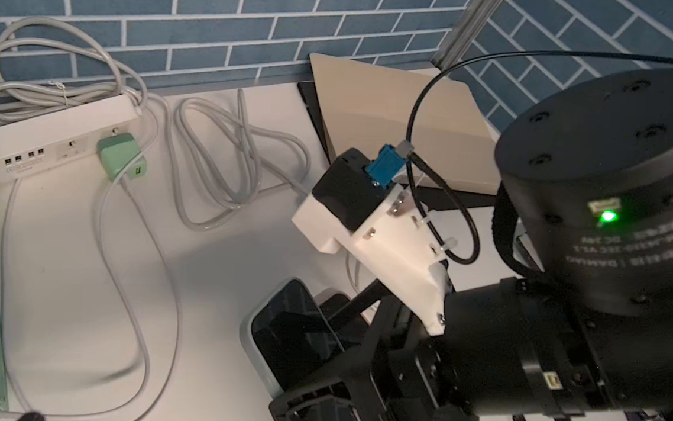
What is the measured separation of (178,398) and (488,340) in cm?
25.8

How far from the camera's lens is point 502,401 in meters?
0.19

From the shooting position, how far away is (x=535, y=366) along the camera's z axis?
186 mm

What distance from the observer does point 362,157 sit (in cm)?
21.5

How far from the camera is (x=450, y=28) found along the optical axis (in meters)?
0.81

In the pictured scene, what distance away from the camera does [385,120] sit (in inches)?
24.85

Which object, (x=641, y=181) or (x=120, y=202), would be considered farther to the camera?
(x=120, y=202)

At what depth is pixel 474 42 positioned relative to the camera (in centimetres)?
81.1

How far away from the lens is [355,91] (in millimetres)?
640

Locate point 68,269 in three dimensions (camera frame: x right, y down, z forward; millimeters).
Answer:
(-256, 55, 335)

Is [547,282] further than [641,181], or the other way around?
[547,282]

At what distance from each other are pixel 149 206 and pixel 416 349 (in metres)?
0.33

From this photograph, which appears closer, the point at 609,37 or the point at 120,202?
the point at 120,202

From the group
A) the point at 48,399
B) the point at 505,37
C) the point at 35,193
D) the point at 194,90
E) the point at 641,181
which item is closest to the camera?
the point at 641,181

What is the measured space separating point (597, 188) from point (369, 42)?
629 mm

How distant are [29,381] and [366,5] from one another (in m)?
0.63

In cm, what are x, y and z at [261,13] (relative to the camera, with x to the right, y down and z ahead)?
(-10.7, -25.4, 53.0)

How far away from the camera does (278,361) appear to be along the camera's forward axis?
27.3 cm

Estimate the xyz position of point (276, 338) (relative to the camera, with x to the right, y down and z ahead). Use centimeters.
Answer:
(-4.5, 8.5, 28.3)

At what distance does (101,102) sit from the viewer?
0.38m

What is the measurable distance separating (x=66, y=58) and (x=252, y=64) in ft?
0.88

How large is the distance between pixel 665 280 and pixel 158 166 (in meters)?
0.42

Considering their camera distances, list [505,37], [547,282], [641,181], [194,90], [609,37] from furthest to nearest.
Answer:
[505,37] > [609,37] > [194,90] > [547,282] > [641,181]
